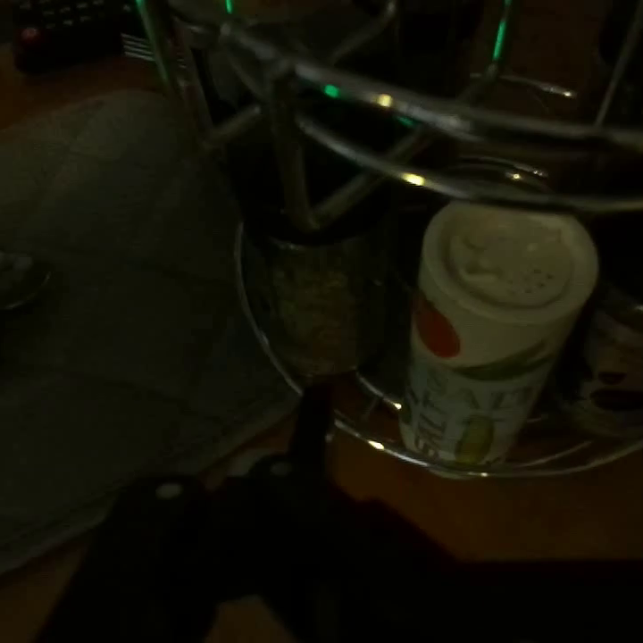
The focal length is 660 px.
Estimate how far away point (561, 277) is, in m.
0.143
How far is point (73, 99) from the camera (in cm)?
32.6
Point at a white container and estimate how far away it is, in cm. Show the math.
Position in the image: (506, 273)
Endpoints: (412, 324), (561, 347)
Size in pixels = √((561 − 412)² + (347 − 324)²) = 151 px
Actual size ≈ 3.5 cm
Distance = focal length × actual size ÷ size in pixels = 660 × 3.5 ÷ 151 = 15.3 cm
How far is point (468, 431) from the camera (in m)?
0.183
